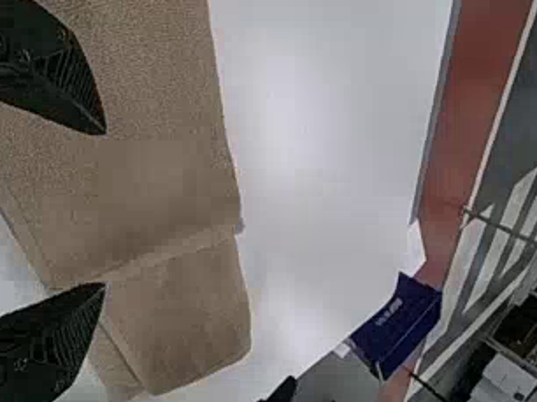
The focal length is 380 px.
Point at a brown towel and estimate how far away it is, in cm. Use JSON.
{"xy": [118, 201], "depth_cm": 29.3}
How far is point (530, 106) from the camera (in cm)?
300.9
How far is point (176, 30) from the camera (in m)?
0.255
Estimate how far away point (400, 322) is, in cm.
201.9
